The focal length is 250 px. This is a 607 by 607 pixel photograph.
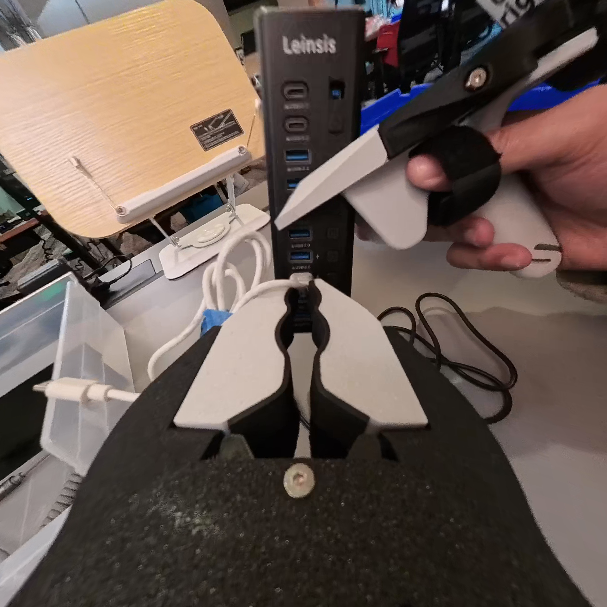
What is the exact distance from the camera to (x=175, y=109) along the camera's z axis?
371mm

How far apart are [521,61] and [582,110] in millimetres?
35

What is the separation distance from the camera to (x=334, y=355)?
0.269 ft

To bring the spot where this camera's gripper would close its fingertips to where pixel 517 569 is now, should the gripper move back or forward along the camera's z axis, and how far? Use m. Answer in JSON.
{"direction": "back", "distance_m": 0.104}

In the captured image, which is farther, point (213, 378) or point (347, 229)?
point (347, 229)

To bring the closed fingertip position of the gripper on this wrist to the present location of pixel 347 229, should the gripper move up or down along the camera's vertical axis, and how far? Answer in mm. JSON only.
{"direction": "up", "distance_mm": 33}

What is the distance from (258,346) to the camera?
0.086 metres

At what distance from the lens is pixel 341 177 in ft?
0.395

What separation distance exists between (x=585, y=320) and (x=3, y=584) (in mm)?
416

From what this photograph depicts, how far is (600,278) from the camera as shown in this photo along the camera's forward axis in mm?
160

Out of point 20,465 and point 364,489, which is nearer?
point 364,489

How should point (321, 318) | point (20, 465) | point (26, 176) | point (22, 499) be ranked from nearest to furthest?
point (321, 318) < point (22, 499) < point (20, 465) < point (26, 176)

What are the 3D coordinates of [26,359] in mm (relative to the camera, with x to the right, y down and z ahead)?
(-372, 75, 342)

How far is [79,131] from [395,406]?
0.494m

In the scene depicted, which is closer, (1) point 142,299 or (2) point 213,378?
(2) point 213,378

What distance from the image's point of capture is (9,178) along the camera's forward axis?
1.316 m

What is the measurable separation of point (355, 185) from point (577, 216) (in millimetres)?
115

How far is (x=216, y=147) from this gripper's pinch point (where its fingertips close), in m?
0.362

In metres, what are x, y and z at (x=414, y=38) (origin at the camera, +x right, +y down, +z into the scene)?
(0.945, -2.258, 2.167)

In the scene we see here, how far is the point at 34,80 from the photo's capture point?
0.322 m

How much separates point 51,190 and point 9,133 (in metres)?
0.076

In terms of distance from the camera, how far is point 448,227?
0.153 metres

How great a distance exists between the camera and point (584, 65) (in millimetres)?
122

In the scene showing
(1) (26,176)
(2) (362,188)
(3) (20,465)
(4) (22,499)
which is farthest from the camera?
(1) (26,176)

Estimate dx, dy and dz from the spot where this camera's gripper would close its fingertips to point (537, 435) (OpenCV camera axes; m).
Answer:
(0.144, 0.091, 0.012)

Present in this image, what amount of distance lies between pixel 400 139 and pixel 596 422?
0.649 ft

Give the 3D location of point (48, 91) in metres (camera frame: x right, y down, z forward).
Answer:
(-0.327, -0.272, 0.327)
